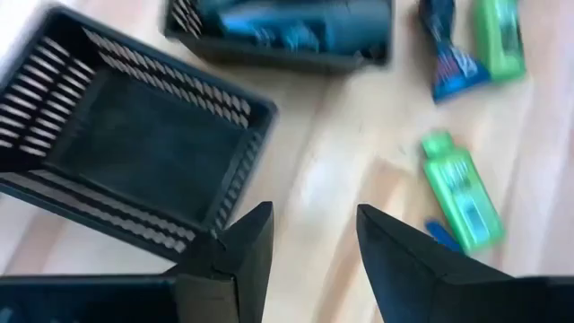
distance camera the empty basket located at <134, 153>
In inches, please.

8.5 in

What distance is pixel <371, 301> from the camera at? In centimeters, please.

23.2 cm

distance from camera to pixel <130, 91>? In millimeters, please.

222 mm

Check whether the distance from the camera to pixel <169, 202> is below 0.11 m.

No

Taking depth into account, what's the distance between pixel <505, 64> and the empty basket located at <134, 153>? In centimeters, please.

30.9 cm

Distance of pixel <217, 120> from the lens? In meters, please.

0.228 m

